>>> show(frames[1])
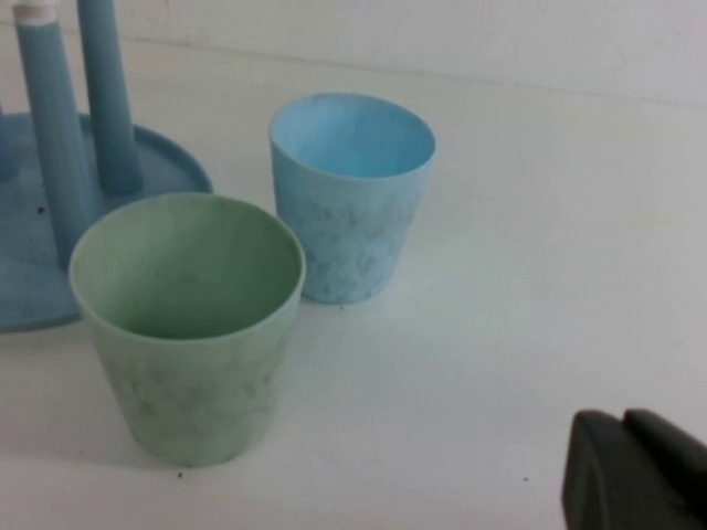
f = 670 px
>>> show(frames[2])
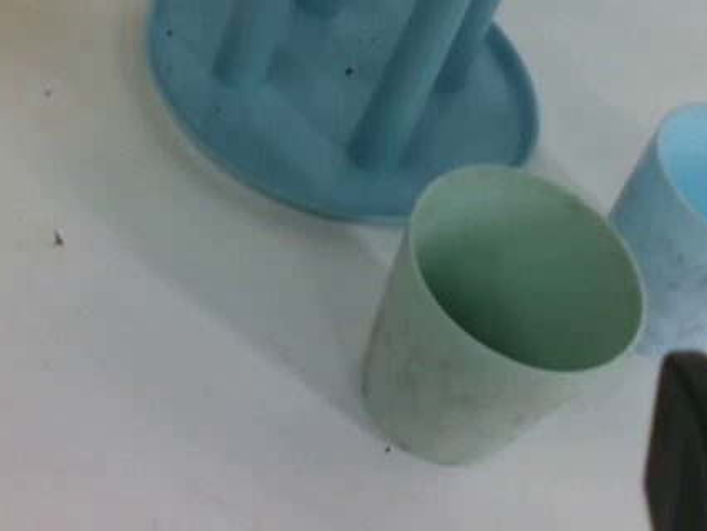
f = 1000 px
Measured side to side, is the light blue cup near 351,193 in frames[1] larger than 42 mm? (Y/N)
Y.
